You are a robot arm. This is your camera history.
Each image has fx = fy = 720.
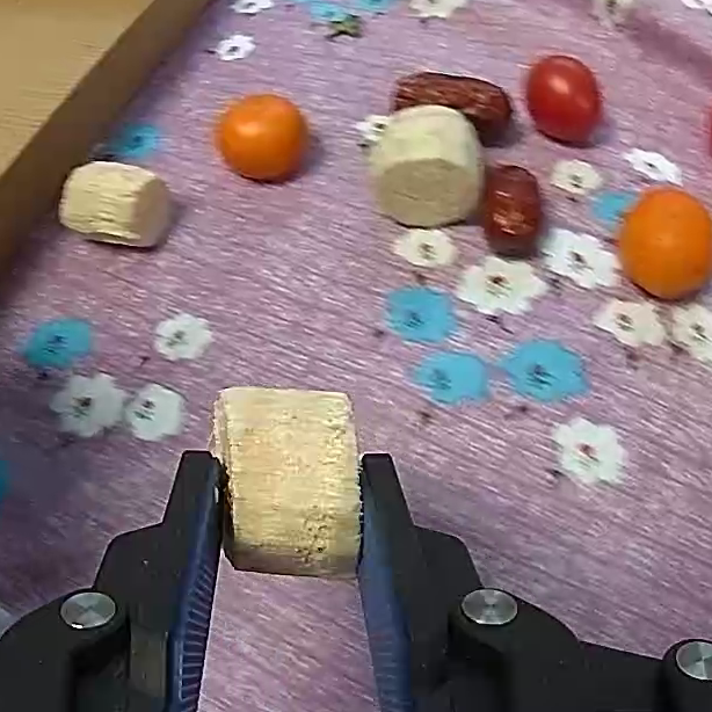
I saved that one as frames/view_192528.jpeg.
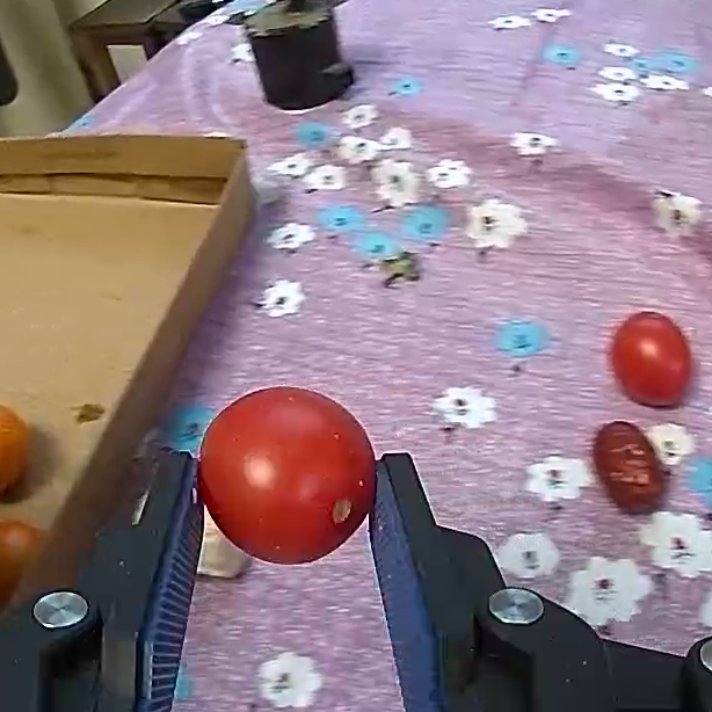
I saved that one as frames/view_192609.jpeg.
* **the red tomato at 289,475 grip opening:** 3 cm.
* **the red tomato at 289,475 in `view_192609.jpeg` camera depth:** 11 cm.
